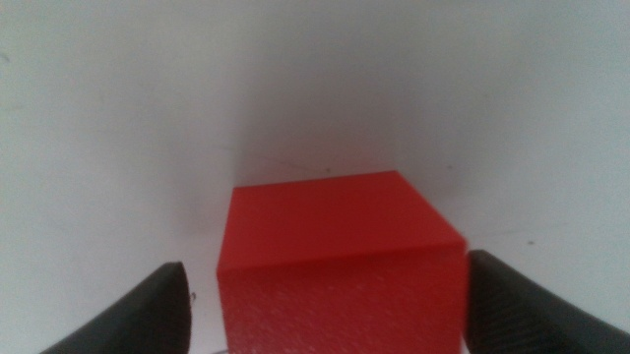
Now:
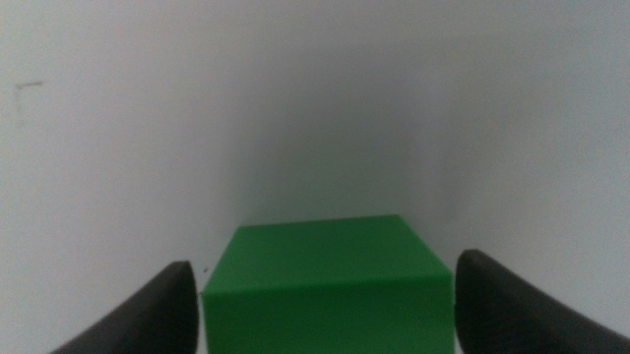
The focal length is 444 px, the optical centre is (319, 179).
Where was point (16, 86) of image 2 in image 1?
out of view
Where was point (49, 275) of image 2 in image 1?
out of view
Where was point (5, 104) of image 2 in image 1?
out of view
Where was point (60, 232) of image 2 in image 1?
out of view
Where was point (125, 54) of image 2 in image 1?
out of view
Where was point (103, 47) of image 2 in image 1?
out of view
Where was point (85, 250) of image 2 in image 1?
out of view
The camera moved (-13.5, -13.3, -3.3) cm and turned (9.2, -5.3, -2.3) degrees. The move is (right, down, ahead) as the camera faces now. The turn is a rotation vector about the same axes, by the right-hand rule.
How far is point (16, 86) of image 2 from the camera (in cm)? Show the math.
Match in image 1: out of view, so can't triangulate
Estimated depth ≈ 13.2 cm
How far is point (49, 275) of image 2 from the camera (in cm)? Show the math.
Match in image 1: out of view, so can't triangulate
Estimated depth ≈ 13.8 cm
